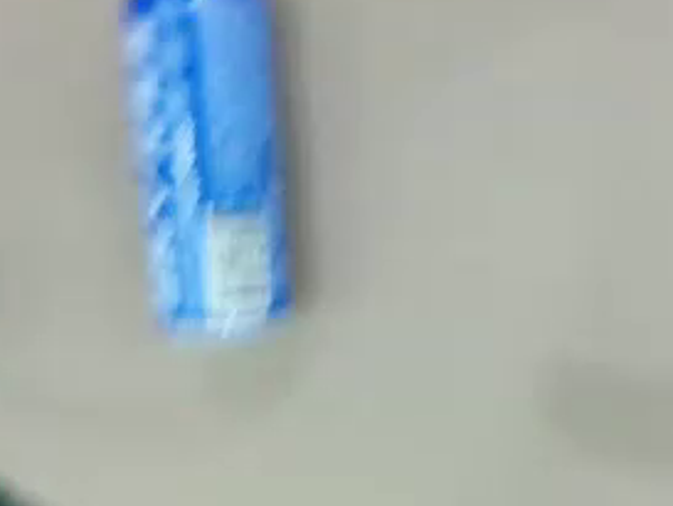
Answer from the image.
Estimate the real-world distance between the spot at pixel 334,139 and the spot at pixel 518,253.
81 millimetres.
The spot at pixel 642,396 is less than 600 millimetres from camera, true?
Yes.
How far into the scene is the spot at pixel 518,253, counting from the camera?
319 millimetres.
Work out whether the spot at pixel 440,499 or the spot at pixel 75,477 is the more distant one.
The spot at pixel 75,477.
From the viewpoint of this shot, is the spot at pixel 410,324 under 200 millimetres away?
No.
